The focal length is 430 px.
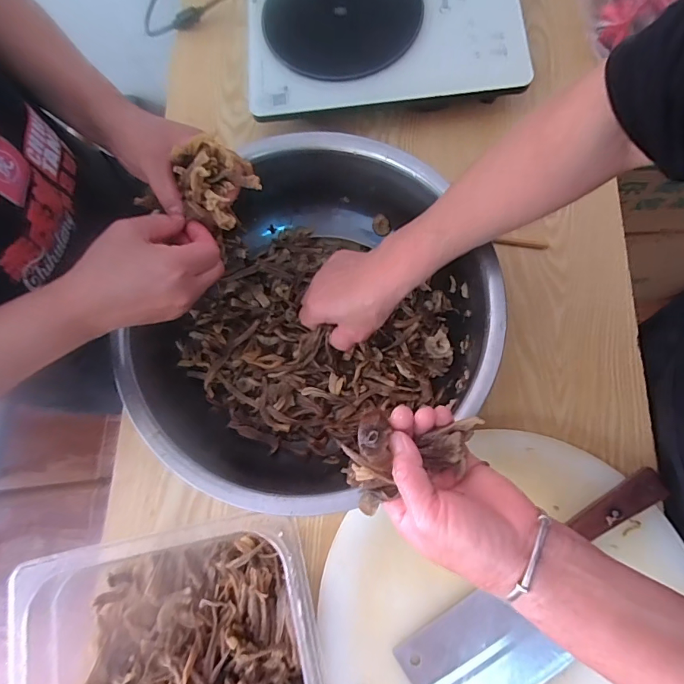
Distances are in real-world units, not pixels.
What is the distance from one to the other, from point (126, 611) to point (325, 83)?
0.638 metres

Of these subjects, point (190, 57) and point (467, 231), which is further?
point (190, 57)

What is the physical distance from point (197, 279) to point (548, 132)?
27.6 cm

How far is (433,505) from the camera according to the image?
0.280 meters

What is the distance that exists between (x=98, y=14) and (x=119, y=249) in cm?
81.1

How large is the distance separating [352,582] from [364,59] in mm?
608

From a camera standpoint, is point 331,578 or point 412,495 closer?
point 412,495

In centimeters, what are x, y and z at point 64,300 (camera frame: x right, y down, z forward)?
(-19.3, -2.9, 29.7)

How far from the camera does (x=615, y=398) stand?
1.553ft

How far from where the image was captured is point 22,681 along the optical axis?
1.156 feet

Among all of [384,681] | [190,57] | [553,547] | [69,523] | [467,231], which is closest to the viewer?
[553,547]

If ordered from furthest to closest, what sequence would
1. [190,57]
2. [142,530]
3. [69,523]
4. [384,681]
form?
[69,523]
[190,57]
[142,530]
[384,681]

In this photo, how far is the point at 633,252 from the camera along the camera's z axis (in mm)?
979

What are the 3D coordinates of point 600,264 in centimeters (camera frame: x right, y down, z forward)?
(30.3, -9.1, 49.9)

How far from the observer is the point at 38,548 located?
113.1 centimetres

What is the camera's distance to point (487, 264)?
0.398 m

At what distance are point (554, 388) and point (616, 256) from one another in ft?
0.562

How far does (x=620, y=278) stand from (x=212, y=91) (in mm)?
588

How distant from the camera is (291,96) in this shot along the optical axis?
1.750 ft

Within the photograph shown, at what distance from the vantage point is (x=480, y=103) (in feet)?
1.768

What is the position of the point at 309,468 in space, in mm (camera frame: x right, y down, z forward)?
(-34, 132, 445)

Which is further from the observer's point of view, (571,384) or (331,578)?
(571,384)

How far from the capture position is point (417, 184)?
43.7cm
